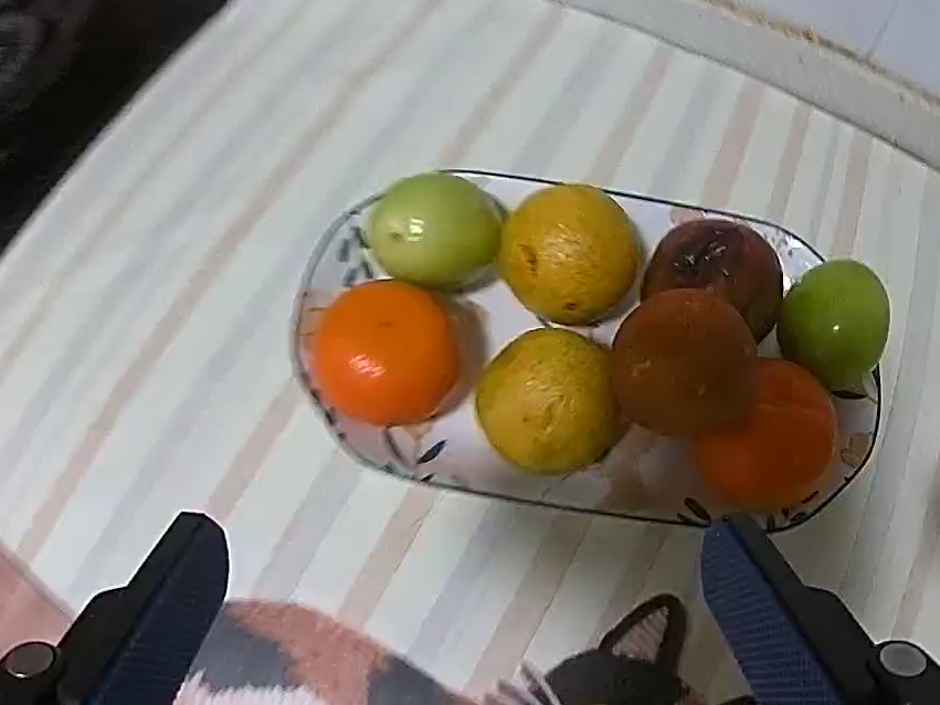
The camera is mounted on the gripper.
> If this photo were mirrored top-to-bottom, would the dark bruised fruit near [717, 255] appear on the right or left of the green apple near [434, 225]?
right
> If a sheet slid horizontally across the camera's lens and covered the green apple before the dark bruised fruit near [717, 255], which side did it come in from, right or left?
left
